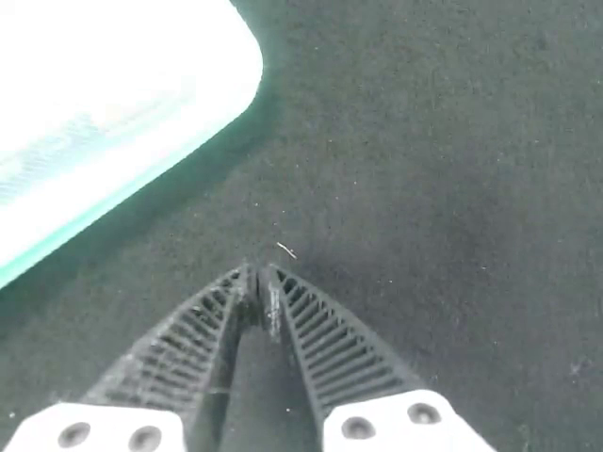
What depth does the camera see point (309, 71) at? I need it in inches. Approx. 7.6 inches.
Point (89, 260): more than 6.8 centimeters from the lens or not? Yes.
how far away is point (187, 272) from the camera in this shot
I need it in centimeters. Approx. 16.1 centimeters.
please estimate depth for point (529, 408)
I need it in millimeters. Approx. 169 millimeters.
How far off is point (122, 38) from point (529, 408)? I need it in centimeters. Approx. 22.1 centimeters.
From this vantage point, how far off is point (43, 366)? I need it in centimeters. Approx. 14.4 centimeters.
